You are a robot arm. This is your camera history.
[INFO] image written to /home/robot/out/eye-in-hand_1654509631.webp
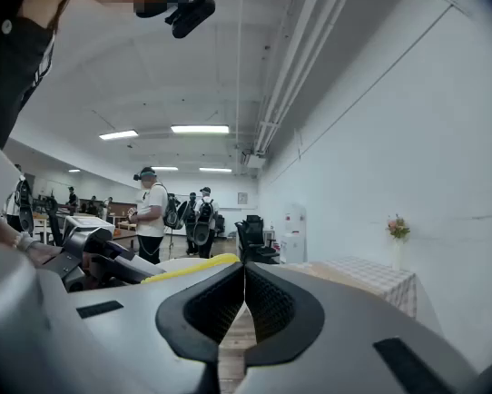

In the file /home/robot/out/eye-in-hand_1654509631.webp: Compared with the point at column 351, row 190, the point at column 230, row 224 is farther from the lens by 4.18 meters.
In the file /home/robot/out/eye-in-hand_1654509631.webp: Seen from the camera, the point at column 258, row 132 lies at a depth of 2.84 meters.
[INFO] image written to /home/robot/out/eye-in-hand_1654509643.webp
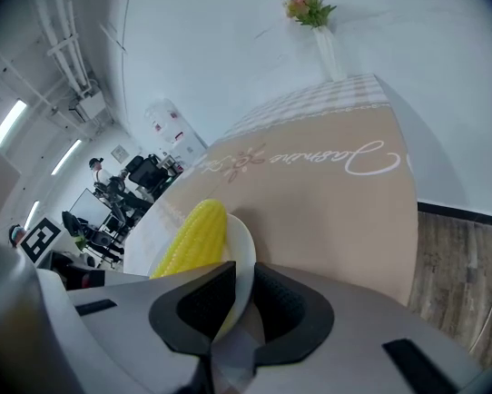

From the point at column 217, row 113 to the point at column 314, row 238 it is 1.13 meters.
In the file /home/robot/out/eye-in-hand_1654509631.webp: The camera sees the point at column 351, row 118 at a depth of 1.00 meters.
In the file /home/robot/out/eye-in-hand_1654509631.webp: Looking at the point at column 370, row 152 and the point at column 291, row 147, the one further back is the point at column 291, row 147.
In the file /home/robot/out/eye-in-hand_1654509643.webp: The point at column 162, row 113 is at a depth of 1.16 meters.
